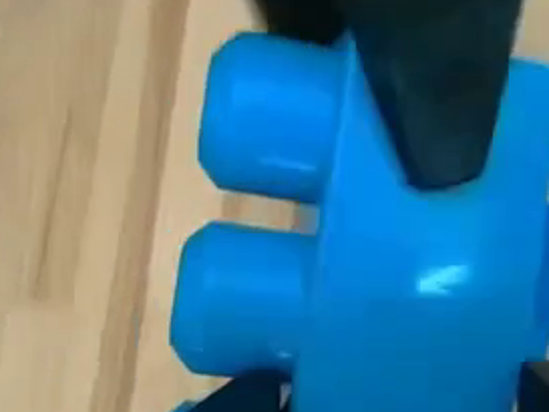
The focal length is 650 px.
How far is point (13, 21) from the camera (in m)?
0.410
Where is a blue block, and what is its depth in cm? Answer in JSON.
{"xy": [397, 304], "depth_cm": 10.2}
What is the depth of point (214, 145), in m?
0.098
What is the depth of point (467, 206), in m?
0.101
